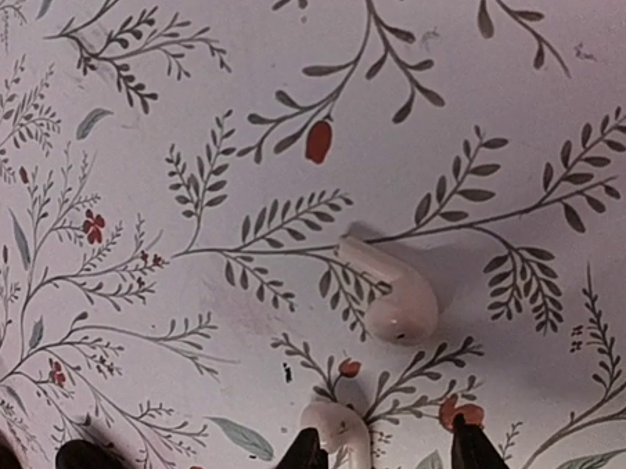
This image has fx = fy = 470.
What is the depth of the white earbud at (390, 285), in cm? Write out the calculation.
Real span ≈ 2.5 cm
Edges: (376, 248), (413, 344)
Span in pixels = √((413 − 376)² + (344 − 248)²) = 103 px
Distance = focal length × real span / span in pixels = 470 × 2.5 / 103 = 11.4 cm
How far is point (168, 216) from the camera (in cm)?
14.0
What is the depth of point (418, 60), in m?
0.108
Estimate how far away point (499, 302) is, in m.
0.106
